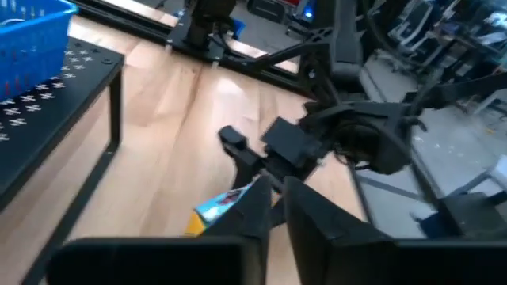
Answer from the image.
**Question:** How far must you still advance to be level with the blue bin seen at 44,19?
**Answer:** ~3.3 in

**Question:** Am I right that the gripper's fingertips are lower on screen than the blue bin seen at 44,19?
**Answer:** yes

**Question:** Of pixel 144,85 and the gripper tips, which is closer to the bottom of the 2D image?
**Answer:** the gripper tips

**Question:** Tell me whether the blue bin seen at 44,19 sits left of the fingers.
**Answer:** yes

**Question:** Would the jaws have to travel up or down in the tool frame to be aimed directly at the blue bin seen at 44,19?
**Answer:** up

